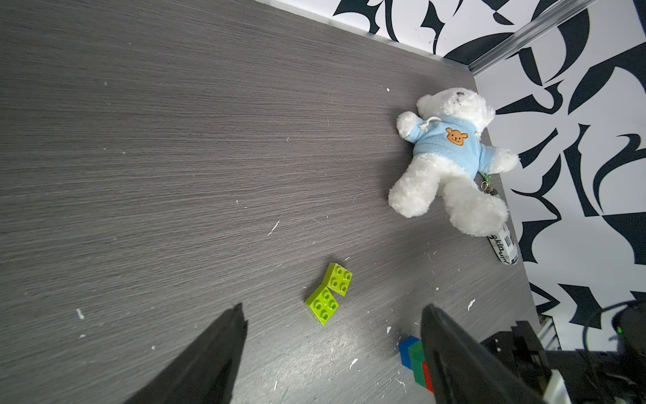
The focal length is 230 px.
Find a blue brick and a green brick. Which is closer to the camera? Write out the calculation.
Blue brick: at (411, 340), depth ≈ 36.2 cm
Green brick: at (321, 303), depth ≈ 29.1 cm
Depths: 29.1 < 36.2
Closer: green brick
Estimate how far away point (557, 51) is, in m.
0.57
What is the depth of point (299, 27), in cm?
39.3
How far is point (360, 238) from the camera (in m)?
0.37
